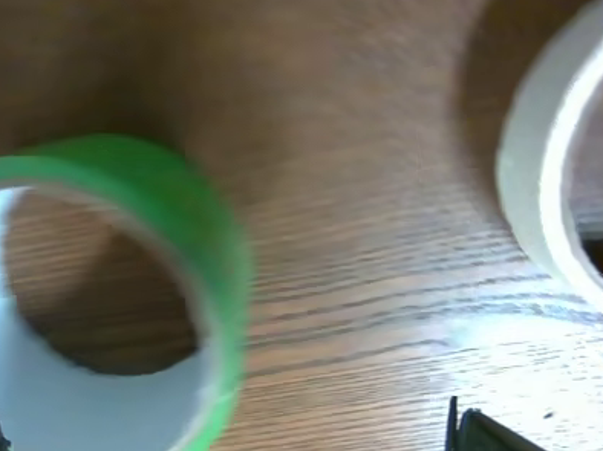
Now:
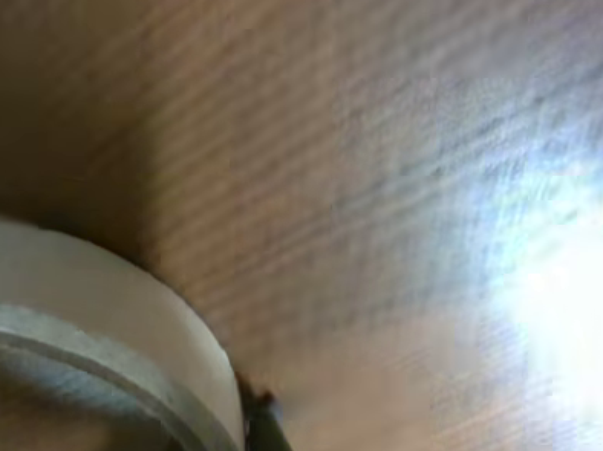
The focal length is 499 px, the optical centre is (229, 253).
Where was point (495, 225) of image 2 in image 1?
out of view
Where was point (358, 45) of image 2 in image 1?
out of view
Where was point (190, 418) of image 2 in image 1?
moved
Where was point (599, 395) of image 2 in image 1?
out of view
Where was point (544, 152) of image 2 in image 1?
out of view
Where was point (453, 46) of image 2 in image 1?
out of view
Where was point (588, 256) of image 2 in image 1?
out of view
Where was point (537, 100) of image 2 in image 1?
out of view
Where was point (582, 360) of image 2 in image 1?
out of view
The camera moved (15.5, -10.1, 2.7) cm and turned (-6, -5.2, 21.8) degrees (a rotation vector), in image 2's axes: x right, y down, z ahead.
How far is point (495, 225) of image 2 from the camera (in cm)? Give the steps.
Match in image 1: out of view, so can't triangulate
Estimated depth: about 8.2 cm
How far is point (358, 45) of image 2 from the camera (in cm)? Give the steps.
Match in image 1: out of view, so can't triangulate
Estimated depth: about 7.1 cm
